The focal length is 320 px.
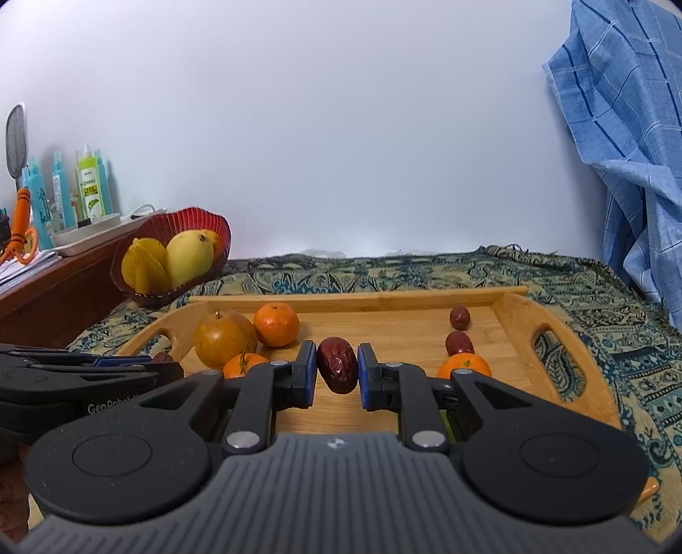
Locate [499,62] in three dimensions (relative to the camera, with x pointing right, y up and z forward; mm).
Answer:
(314, 409, 459)

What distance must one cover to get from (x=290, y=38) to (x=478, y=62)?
0.373 m

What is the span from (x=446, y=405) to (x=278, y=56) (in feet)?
2.189

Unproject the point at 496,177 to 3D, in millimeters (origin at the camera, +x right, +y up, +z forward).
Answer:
(309, 186, 547)

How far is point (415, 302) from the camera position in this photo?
0.314 meters

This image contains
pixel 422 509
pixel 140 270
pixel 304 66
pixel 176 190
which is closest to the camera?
pixel 422 509

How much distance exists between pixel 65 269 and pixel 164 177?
0.364 meters

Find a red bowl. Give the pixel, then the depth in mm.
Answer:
[183,217], 561 mm

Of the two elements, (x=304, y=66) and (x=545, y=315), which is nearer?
(x=545, y=315)

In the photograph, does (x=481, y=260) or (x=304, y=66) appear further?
(x=304, y=66)

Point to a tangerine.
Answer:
[465, 365]

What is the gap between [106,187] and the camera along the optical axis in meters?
0.638

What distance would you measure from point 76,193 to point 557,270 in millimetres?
980

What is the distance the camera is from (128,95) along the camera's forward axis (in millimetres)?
590

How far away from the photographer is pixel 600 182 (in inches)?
19.55

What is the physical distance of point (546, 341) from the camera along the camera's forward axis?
24.4cm

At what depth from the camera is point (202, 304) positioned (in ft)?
1.113

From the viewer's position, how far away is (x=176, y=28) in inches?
20.26

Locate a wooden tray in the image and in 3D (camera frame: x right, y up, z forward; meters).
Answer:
(362, 298), at (0.025, -0.027, 0.322)

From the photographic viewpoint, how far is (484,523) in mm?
33
